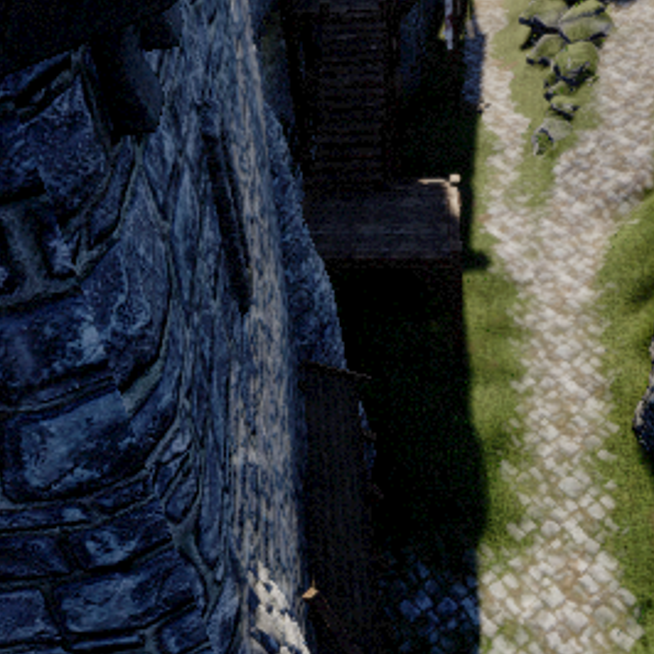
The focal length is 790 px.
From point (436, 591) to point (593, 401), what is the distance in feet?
19.7

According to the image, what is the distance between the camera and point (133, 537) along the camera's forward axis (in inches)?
168

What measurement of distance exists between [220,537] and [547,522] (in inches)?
515

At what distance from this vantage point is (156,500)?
418cm

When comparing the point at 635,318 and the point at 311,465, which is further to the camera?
the point at 635,318

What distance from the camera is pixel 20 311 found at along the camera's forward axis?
3.18 m

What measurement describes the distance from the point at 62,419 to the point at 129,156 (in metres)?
1.24

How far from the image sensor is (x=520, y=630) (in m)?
15.2

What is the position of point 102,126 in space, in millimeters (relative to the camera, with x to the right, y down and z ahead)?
(-954, -867, 3308)

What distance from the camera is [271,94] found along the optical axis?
22.7 m

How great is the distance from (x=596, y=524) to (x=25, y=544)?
14569 mm

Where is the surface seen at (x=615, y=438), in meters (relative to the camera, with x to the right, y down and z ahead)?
(6.49, 2.41, 17.78)

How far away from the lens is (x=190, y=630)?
16.3 ft

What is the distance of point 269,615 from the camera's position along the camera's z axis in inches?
246

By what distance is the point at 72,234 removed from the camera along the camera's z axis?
3.12 metres

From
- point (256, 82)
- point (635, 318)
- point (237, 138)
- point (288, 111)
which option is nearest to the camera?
point (237, 138)

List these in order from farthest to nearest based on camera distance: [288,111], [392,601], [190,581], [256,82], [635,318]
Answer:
[288,111] → [635,318] → [392,601] → [256,82] → [190,581]

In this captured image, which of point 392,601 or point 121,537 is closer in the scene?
point 121,537

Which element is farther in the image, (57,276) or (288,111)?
(288,111)

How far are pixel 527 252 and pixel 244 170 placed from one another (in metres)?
15.6

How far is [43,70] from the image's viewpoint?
2787 mm

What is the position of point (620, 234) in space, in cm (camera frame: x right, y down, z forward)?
(856, -277, 2242)

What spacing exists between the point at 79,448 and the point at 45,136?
153 cm
